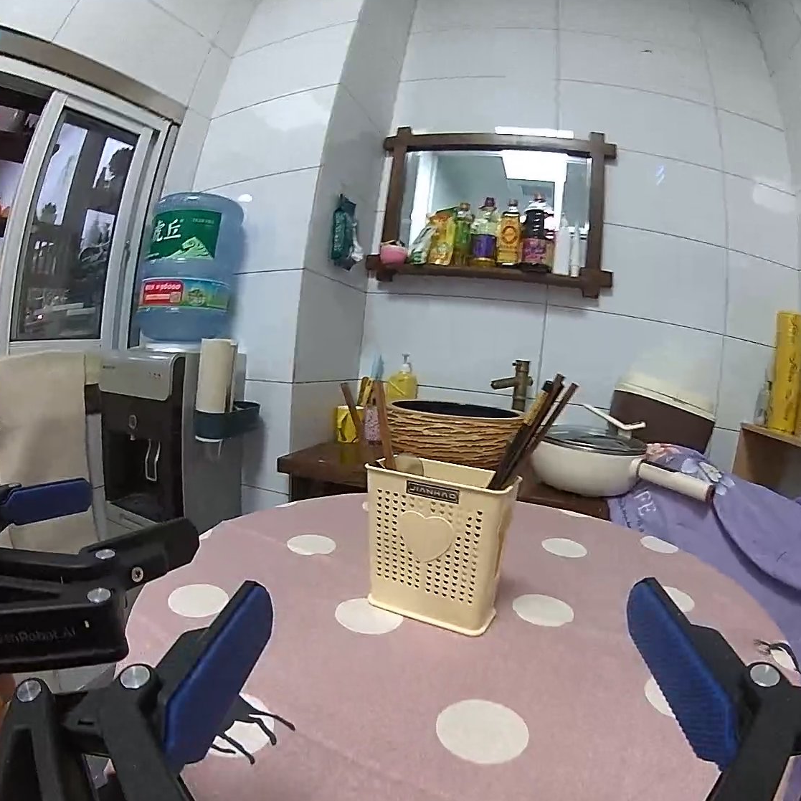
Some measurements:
will need to grip the cream perforated utensil holder at x=439, y=529, how wide is it
[cm] Round it. Leave out the unit.
Answer:
14
Tell me how far into the scene the cream perforated utensil holder at x=439, y=529 sits, measured from the camera. [cm] Round it. Leave out the unit.
Answer:
41
